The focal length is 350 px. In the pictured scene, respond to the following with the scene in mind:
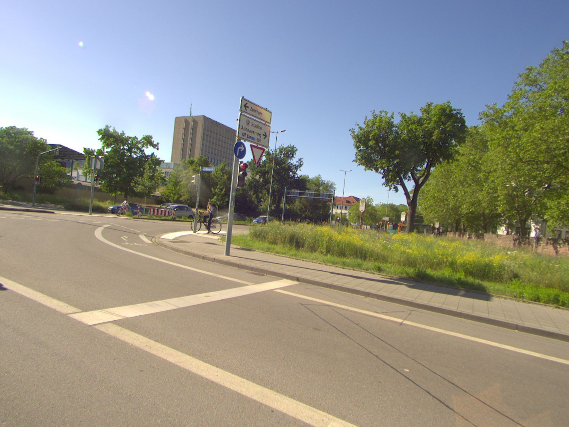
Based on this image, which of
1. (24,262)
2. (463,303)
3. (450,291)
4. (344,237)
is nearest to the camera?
(24,262)

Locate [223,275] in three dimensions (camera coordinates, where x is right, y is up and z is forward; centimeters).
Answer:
(-158, -156, 897)

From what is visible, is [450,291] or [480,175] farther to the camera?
[480,175]

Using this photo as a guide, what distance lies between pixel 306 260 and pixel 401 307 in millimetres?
5144

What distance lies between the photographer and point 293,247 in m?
14.7

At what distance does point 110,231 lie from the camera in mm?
15908

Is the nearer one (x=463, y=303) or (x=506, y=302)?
(x=463, y=303)

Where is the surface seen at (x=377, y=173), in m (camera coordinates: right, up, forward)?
(7.20, 2.99, 27.84)

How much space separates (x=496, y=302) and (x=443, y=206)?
49075 mm

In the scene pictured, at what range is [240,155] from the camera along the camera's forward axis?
12.1m

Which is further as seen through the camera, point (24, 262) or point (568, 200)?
point (568, 200)

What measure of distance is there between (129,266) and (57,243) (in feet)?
12.8

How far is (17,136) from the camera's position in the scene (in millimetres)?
38475

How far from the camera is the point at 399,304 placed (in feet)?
27.4

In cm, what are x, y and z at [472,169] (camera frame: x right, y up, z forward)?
(2034, 458, 3930)

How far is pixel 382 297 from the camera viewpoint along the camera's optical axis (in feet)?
28.2

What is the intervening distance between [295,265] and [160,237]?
24.8ft

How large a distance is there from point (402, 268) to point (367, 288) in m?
2.97

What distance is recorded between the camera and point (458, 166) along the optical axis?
147 feet

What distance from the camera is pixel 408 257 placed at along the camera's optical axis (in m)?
12.9

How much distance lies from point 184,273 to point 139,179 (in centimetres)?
4572

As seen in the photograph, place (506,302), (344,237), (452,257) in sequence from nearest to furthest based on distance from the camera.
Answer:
(506,302) → (452,257) → (344,237)

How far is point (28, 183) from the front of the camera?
163 ft
